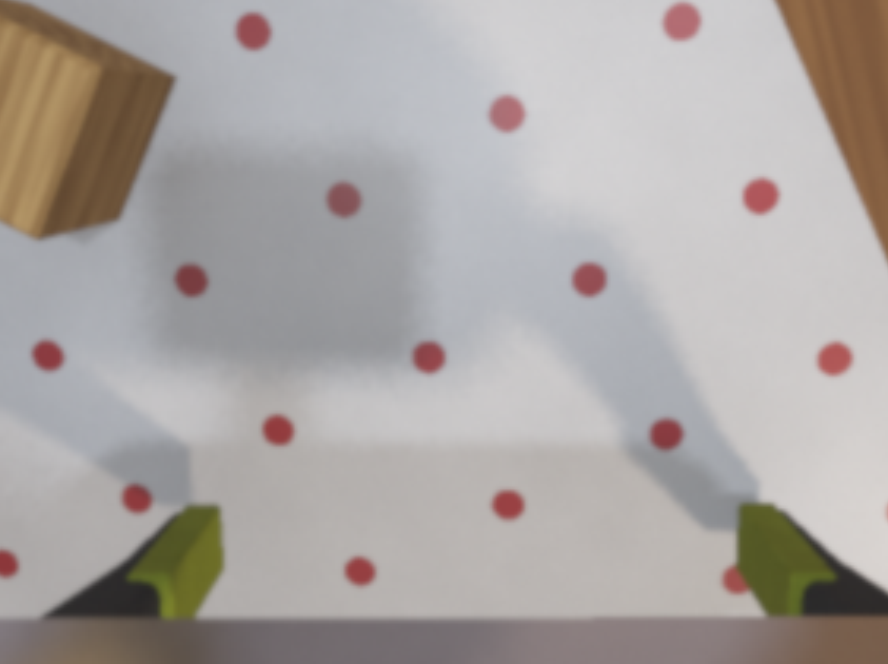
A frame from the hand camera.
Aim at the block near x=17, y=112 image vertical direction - Up.
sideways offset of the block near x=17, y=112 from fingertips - Left 7 cm.
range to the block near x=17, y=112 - 12 cm.
